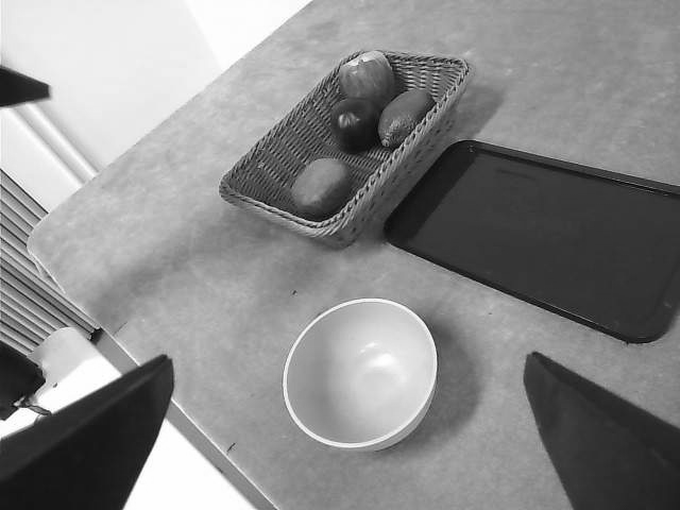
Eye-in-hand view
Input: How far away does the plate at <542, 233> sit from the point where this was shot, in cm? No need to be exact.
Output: Roughly 45 cm.
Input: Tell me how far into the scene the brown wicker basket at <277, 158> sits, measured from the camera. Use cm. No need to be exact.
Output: Roughly 59 cm.
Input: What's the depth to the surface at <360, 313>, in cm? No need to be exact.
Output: Roughly 41 cm.
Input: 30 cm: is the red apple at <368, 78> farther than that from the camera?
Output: Yes.
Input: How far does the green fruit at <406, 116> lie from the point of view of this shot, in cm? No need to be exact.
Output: Roughly 53 cm.
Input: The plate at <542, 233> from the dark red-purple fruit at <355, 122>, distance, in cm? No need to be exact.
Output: Roughly 24 cm.
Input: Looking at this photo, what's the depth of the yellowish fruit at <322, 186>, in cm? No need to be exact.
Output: Roughly 51 cm.
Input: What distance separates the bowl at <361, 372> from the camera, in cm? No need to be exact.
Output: Roughly 41 cm.
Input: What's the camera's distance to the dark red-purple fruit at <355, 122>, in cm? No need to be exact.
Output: Roughly 55 cm.
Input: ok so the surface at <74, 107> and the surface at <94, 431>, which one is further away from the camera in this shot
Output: The surface at <74, 107>.
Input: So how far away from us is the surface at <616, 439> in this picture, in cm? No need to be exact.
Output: Roughly 9 cm.
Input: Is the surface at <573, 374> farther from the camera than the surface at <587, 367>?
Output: No.
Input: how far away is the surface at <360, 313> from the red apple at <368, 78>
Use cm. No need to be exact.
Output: Roughly 31 cm.
